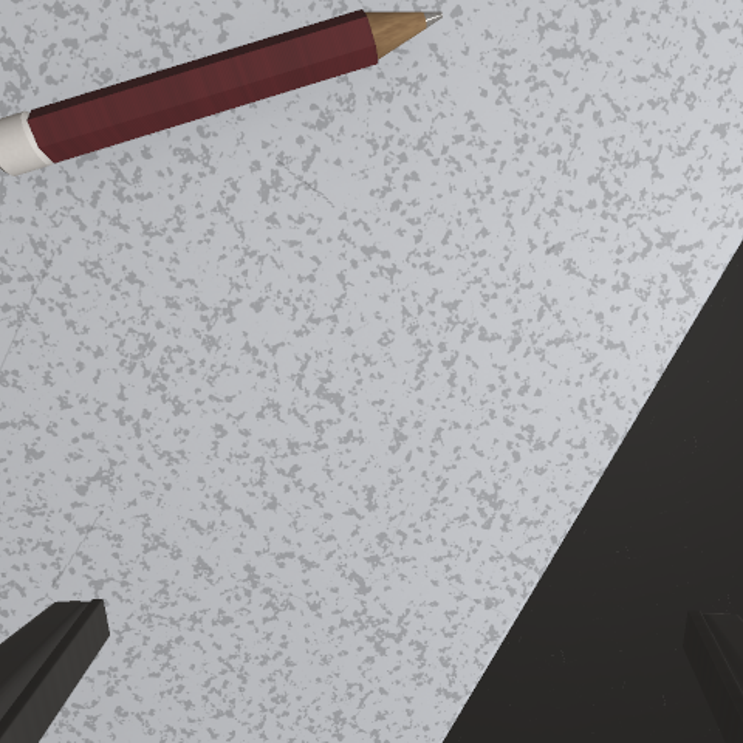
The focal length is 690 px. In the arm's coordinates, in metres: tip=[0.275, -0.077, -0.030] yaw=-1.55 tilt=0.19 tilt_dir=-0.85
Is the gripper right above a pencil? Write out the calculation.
Pencil: at (198, 89)
Going straight down, the gripper lands at: (380, 519)
Error right in the image ~ -0.035 m
Error up in the image ~ 0.098 m
Image right, in the arm's axes = (cos(yaw), sin(yaw)) = (cos(-1.55), sin(-1.55)) = (0.021, -1.000)
Image up, in the arm's axes = (-sin(yaw), cos(yaw)) = (1.000, 0.021)
Move = error right * image right + error up * image up = -0.035 * (0.021, -1.000) + 0.098 * (1.000, 0.021) = (0.097, 0.037) m
New position = tip + move = (0.275, -0.077) + (0.097, 0.037) = (0.372, -0.040) m
Distance to move = sqrt(0.097**2 + 0.037**2) = 0.104 m
Lined up (within 0.02 m)? 0.104 >= 0.02, so no
